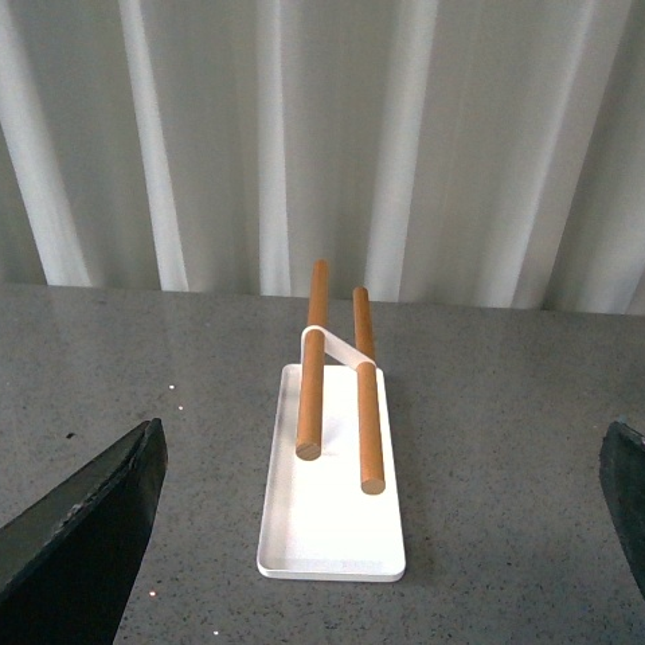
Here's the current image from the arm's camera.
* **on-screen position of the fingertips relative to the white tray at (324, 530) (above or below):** Above.
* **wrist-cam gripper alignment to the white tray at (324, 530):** 12 mm to the left and 268 mm down.
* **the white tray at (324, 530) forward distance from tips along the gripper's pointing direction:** 202 mm.
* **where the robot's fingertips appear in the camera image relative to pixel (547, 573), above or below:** Above.
